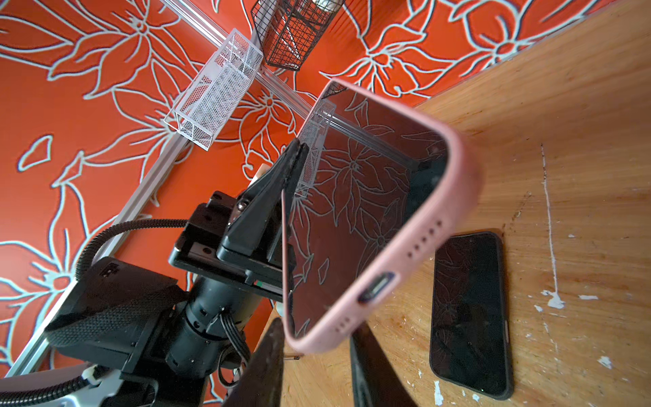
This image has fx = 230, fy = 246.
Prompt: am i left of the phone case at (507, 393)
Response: Yep

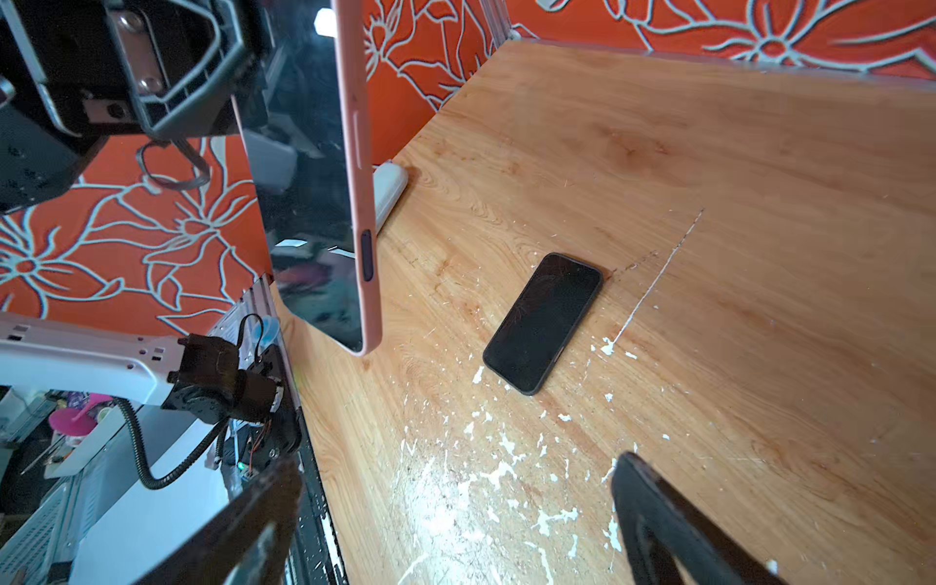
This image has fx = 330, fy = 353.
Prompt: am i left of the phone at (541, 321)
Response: Yep

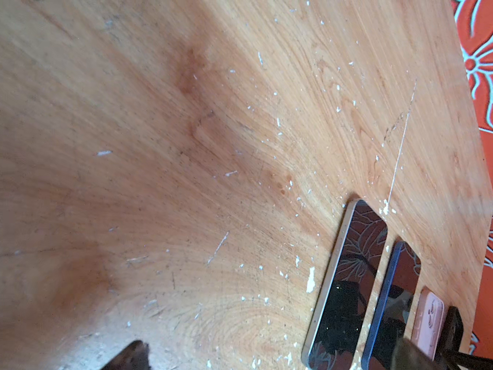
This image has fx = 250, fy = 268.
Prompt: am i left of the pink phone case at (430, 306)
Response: Yep

